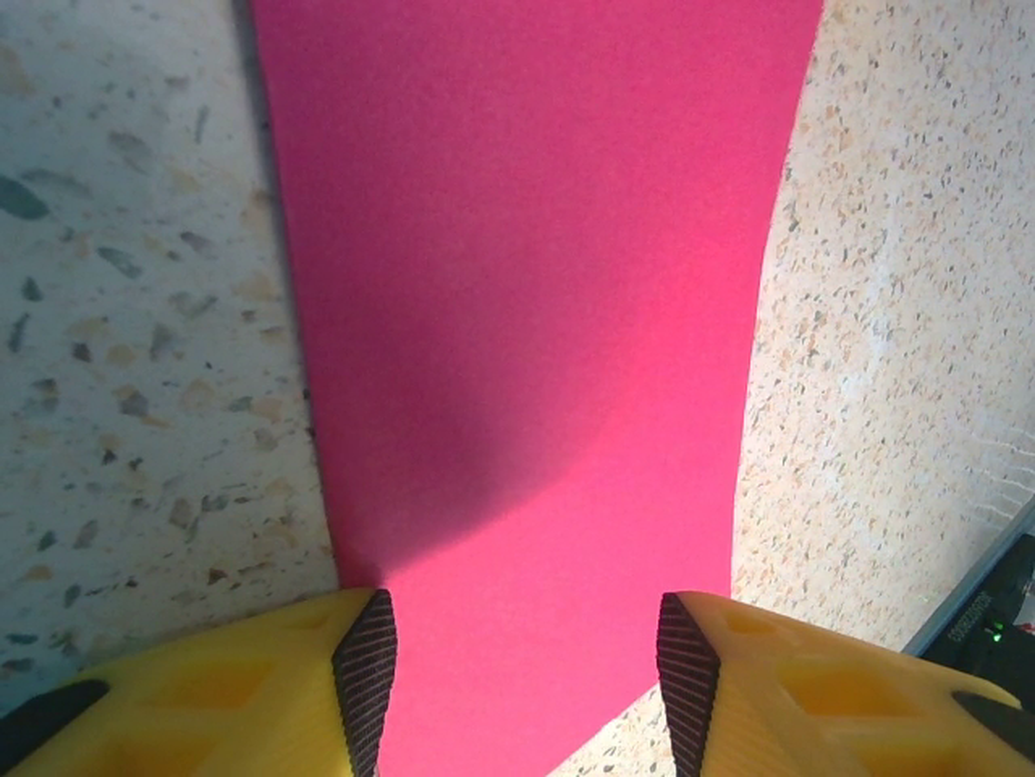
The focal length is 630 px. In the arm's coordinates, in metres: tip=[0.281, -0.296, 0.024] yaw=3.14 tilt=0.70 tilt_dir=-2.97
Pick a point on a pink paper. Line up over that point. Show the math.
Pink paper: at (529, 185)
Spot straight below the gripper: (472, 573)
Gap right in the picture ≈ 0.011 m
Gap up in the picture ≈ 0.060 m
Picture right, in the arm's axes = (cos(yaw), sin(yaw)) = (cos(3.14), sin(3.14)) = (-1.000, 0.002)
Picture up, in the arm's axes = (-sin(yaw), cos(yaw)) = (-0.002, -1.000)
Move = gap right * picture right + gap up * picture up = 0.011 * (-1.000, 0.002) + 0.060 * (-0.002, -1.000) = (-0.011, -0.060) m
Goal = tip + move = (0.281, -0.296) + (-0.011, -0.060) = (0.270, -0.356) m
Distance to move = sqrt((-0.011)^2 + (-0.060)^2) = 0.061 m
Lined up before moving (within 0.02 m)? 0.061 >= 0.02, so no
